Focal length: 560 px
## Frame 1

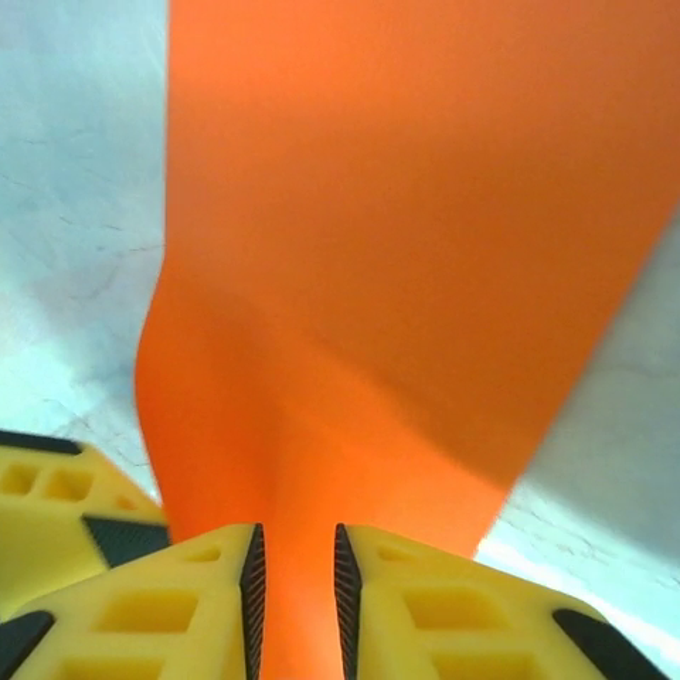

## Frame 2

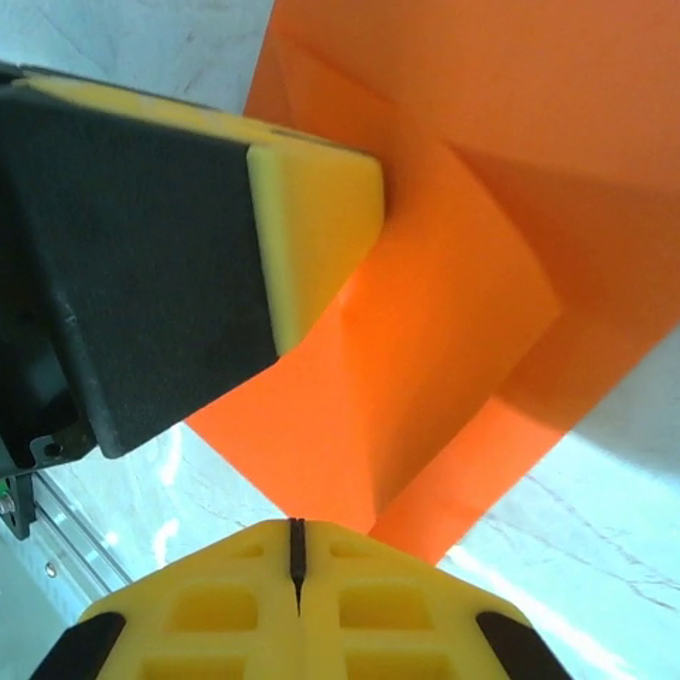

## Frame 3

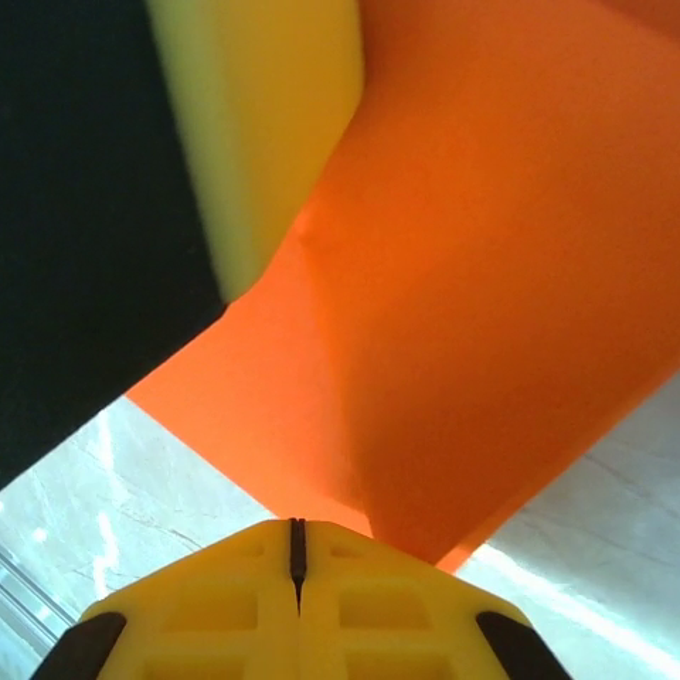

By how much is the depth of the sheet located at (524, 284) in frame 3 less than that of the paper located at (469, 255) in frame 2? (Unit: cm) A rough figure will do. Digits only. 3
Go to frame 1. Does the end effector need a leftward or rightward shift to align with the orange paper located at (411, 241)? right
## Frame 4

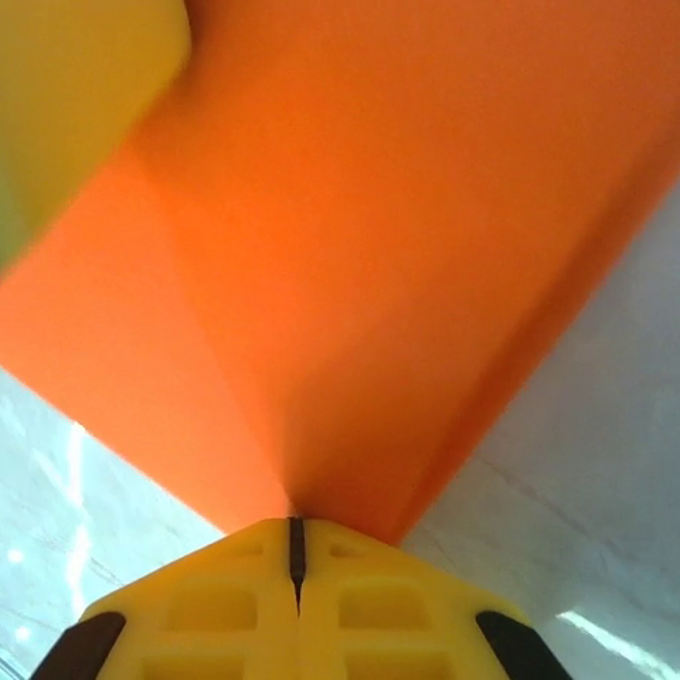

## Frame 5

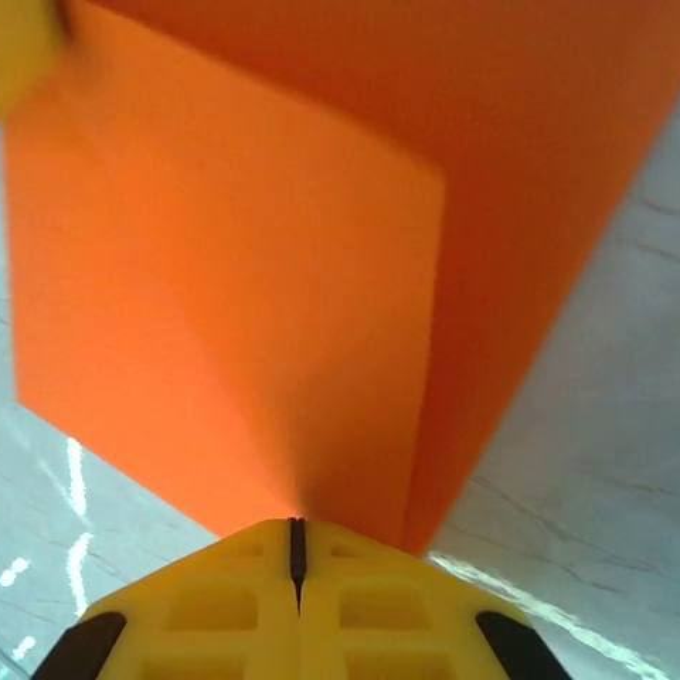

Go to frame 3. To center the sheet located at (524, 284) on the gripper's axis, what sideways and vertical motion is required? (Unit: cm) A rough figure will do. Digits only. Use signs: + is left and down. -3, -5
